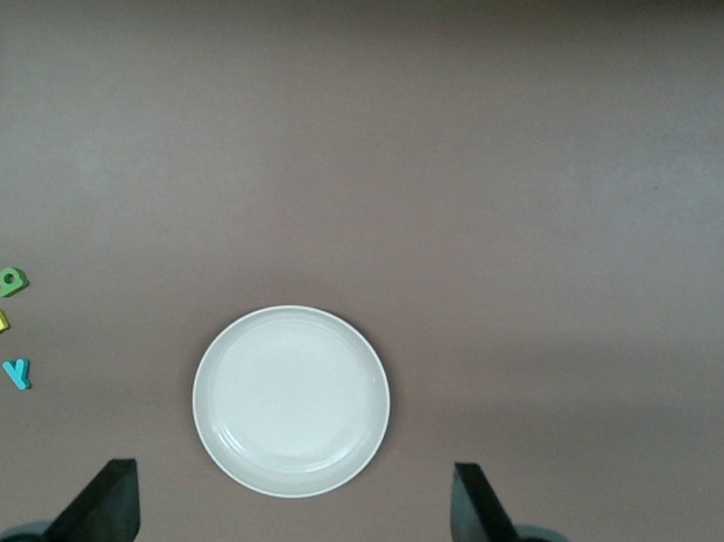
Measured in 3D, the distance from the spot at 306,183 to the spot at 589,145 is 28.4 cm.
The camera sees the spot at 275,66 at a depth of 53.0 cm.
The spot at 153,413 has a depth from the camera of 55.1 cm.
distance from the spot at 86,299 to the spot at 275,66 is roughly 31.0 cm
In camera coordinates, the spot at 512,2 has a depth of 52.9 cm.
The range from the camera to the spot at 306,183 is 53.7 cm.
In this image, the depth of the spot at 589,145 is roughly 53.9 cm.
